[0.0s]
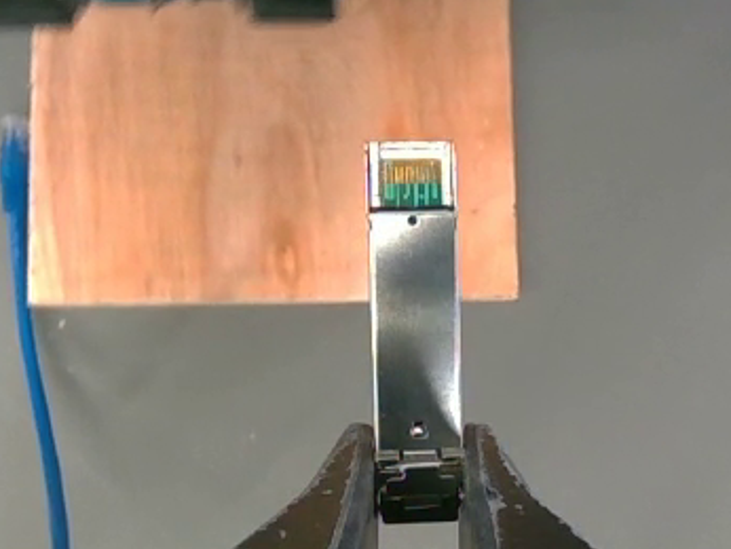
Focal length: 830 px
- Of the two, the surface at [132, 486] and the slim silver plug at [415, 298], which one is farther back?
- The surface at [132, 486] sits farther back.
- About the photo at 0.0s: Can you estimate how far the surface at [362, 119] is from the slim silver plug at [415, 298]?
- Close to 283 millimetres.
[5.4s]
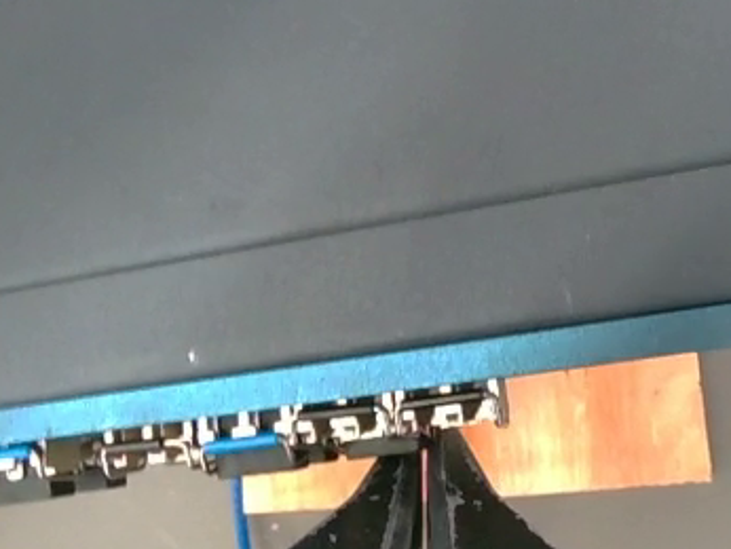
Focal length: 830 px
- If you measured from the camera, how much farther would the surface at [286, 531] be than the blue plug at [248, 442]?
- 294 millimetres farther.
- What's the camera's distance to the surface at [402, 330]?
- Its depth is about 100 millimetres.
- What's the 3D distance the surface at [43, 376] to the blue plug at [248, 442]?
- The distance is about 29 millimetres.
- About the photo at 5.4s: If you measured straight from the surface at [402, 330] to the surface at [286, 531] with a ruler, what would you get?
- I get 332 millimetres.
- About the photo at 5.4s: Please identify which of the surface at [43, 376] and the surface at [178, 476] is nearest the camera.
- The surface at [43, 376] is closer.
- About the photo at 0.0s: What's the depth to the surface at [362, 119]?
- The camera is 399 millimetres from the surface at [362, 119].
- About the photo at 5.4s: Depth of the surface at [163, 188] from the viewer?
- Maybe 114 millimetres.
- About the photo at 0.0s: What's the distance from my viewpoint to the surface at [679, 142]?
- Its depth is about 416 millimetres.
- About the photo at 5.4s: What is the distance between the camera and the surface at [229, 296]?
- Depth: 108 millimetres.
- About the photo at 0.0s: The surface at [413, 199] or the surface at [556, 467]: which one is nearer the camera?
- Closer: the surface at [413, 199]
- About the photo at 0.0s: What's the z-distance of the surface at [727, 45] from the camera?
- Maybe 425 millimetres.
